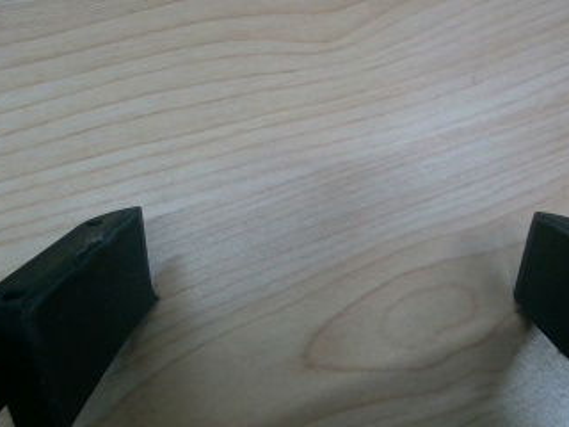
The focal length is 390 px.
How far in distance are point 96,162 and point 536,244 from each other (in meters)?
0.121

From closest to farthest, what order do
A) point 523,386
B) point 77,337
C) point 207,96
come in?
point 77,337, point 523,386, point 207,96

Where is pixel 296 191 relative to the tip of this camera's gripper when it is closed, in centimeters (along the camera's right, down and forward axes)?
(-1.0, -1.4, 0.3)

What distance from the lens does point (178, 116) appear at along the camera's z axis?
12.4 centimetres

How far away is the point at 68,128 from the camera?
12.6 cm

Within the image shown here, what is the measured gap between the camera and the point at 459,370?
103 mm

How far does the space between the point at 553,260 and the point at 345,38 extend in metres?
0.098

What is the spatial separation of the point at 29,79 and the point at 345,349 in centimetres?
13.4

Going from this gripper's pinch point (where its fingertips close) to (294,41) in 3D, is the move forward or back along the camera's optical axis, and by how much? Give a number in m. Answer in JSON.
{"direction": "forward", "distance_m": 0.023}

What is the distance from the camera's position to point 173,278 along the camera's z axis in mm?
109

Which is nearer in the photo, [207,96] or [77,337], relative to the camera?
[77,337]

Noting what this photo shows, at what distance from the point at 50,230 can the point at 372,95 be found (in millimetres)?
107

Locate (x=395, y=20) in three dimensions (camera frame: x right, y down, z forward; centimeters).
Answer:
(4.1, -7.0, 13.9)

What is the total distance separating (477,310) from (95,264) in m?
0.098

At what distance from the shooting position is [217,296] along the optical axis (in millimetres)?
107

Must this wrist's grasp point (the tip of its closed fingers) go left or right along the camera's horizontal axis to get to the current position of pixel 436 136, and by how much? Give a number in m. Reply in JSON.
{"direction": "right", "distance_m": 0.035}

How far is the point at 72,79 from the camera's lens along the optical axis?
0.131 meters

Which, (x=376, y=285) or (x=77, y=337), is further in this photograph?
(x=376, y=285)

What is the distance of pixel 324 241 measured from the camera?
11.0 centimetres

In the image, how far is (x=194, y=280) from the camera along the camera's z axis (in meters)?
0.107

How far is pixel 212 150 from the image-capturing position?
12.0 cm

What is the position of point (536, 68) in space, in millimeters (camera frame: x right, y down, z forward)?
(86, -50, 128)

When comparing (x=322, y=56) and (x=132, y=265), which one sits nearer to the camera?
(x=132, y=265)

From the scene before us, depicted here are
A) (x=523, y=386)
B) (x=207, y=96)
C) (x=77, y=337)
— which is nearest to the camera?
(x=77, y=337)

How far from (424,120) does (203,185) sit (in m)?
0.072

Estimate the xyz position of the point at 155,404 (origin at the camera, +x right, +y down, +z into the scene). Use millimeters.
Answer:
(-33, 50, 101)

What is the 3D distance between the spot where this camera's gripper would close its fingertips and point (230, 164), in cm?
3.8
